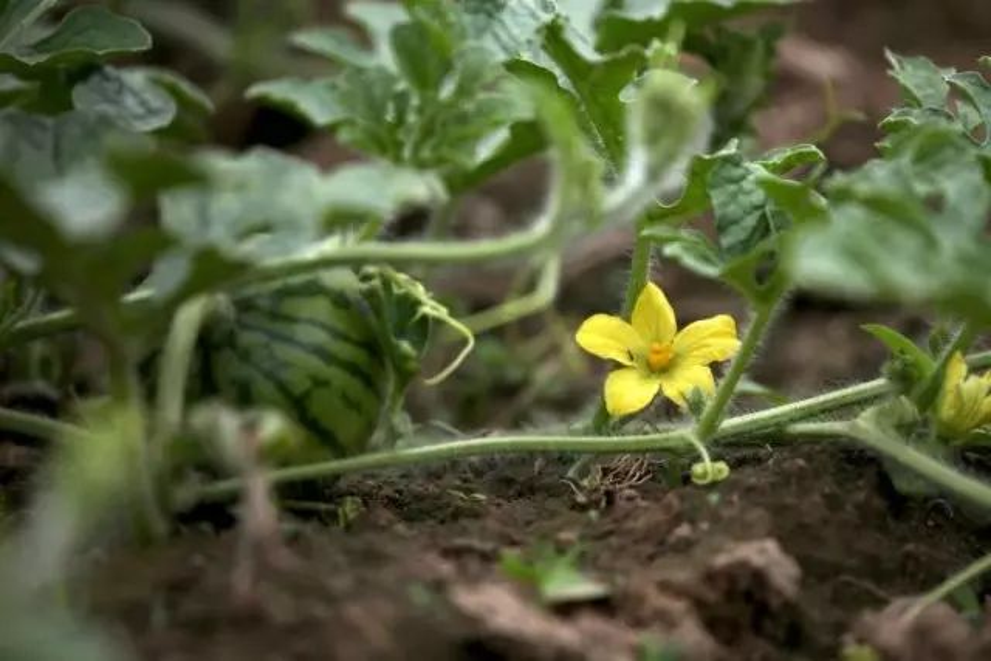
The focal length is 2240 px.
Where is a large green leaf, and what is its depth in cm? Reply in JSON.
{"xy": [740, 212], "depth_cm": 49.9}
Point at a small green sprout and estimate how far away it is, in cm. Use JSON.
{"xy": [553, 575], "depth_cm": 44.8}
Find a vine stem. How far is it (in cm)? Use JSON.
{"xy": [630, 296], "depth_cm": 54.3}
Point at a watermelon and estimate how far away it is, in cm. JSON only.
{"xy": [319, 353], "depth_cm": 49.6}
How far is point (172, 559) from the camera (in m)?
0.440
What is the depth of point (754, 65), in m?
0.647
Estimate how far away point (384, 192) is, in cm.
41.7
